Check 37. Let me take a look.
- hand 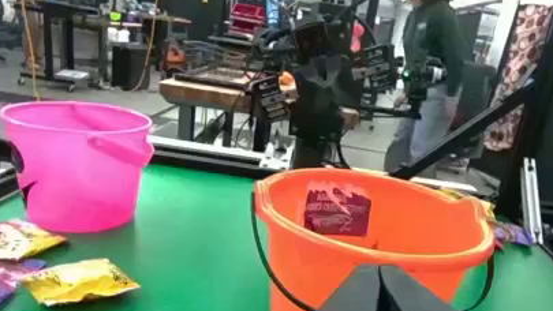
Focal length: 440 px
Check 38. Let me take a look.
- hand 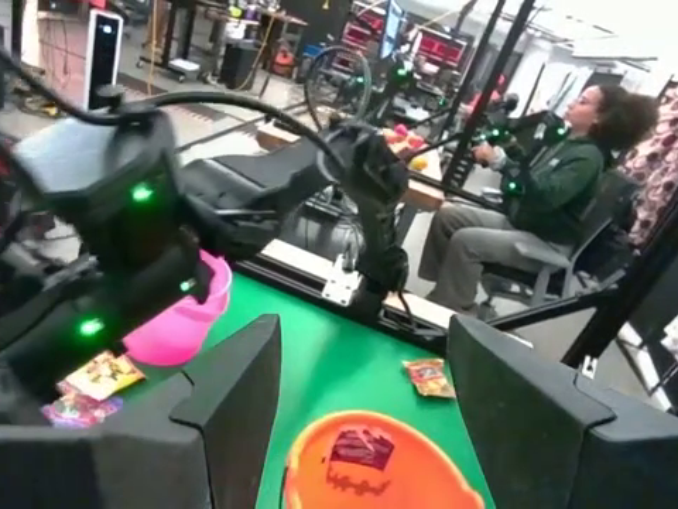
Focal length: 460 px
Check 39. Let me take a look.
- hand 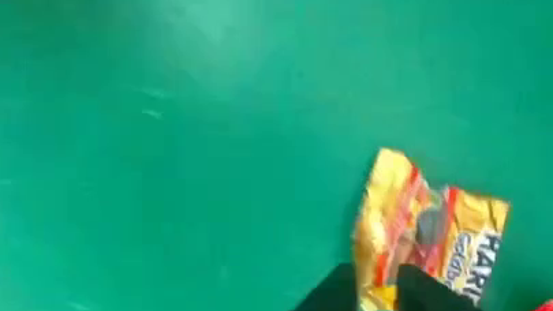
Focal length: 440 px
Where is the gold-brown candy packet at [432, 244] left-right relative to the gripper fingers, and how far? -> 30 millimeters right
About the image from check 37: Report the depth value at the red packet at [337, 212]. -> ~386 millimeters
